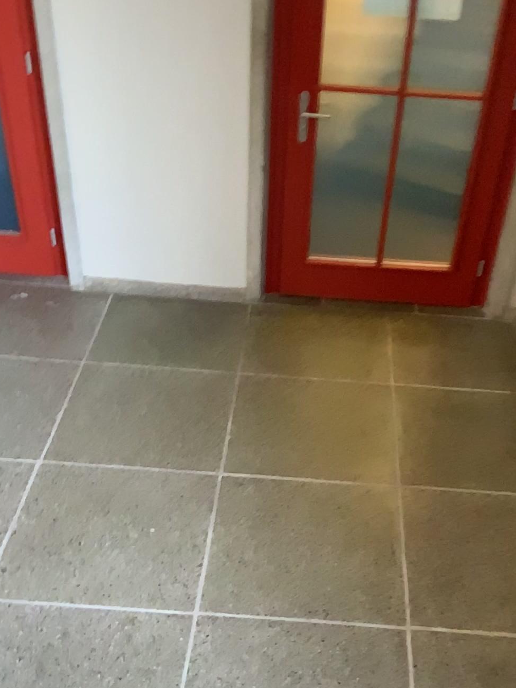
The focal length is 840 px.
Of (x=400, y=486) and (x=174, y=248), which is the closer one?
(x=400, y=486)

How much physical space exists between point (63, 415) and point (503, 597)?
1.95m

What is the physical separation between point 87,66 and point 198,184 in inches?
28.4

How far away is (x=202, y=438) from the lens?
3536 mm

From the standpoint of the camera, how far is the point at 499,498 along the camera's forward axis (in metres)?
3.27

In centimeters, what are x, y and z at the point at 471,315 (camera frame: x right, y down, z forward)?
(113, -15, 438)

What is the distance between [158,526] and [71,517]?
329 mm

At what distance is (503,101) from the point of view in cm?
378

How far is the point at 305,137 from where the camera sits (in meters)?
4.00

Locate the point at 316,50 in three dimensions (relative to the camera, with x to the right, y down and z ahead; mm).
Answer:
(263, -1293, 3753)

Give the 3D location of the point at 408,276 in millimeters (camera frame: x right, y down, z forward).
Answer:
(794, -356, 4404)

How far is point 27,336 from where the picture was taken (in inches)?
162

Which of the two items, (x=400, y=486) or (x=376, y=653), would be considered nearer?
(x=376, y=653)

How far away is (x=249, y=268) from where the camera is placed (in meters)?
4.35

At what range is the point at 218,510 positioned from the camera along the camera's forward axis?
10.5ft

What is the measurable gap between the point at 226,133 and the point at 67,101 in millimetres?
734

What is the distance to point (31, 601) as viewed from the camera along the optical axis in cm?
285

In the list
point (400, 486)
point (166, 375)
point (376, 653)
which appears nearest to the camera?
point (376, 653)

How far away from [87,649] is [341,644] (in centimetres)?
83

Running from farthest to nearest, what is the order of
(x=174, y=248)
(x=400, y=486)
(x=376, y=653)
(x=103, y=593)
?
(x=174, y=248), (x=400, y=486), (x=103, y=593), (x=376, y=653)

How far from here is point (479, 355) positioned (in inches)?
161

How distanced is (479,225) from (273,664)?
8.01 feet
